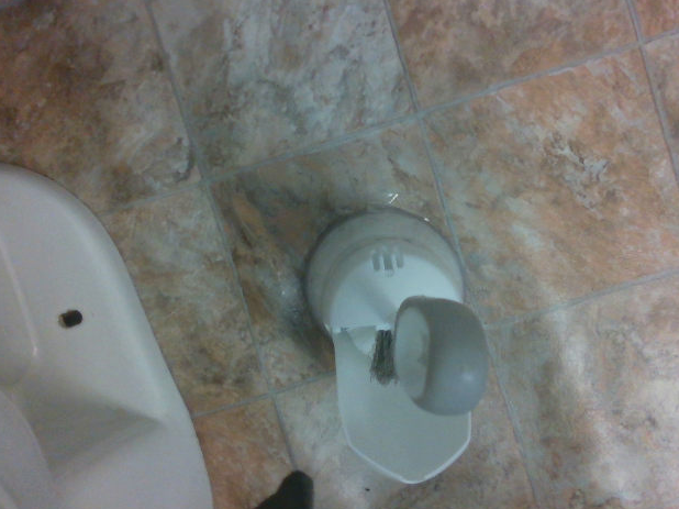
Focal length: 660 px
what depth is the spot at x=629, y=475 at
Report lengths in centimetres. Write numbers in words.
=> sixty centimetres
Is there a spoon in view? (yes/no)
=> no
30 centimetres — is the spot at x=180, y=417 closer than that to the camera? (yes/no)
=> no
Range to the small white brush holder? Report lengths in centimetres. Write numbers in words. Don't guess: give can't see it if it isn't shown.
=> forty-one centimetres
